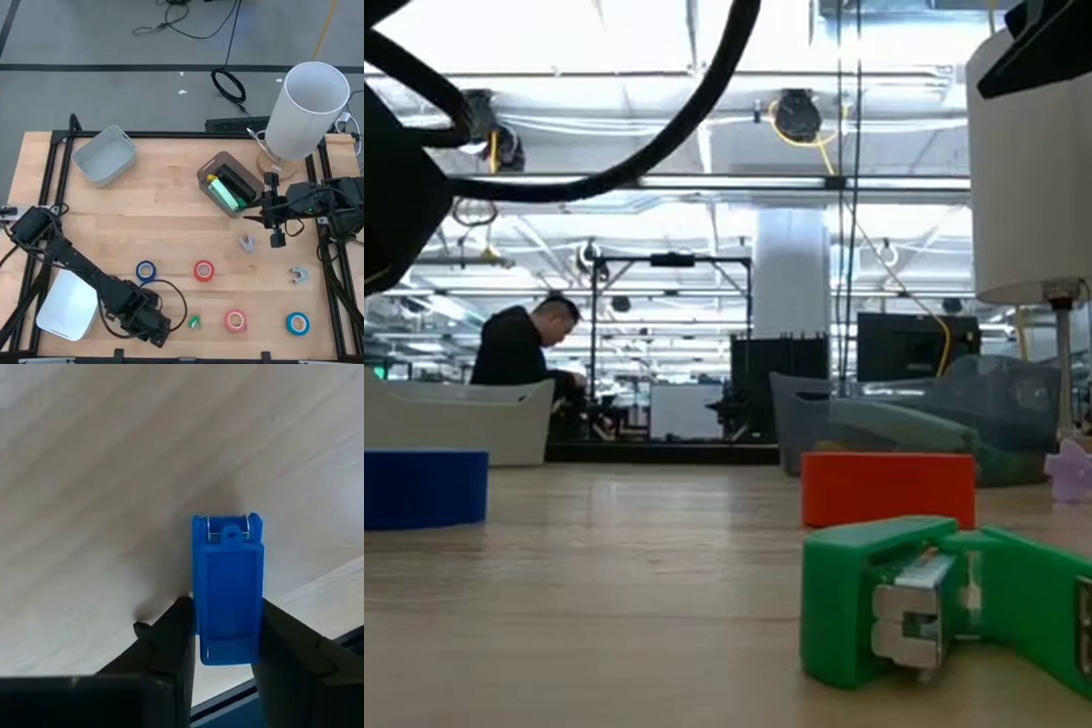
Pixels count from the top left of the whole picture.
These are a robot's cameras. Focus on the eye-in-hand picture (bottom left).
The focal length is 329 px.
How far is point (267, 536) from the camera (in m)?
0.09
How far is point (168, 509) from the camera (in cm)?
8.2
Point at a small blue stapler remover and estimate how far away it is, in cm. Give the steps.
Pixel: (228, 586)
Endpoints: (226, 515), (230, 664)
Size in the image = √((230 - 226)² + (664 - 515)²) = 149 px
Real size ≈ 3.9 cm
Depth = focal length · real size / size in the image = 329 · 3.9 / 149 = 8.6 cm
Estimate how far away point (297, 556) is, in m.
0.10
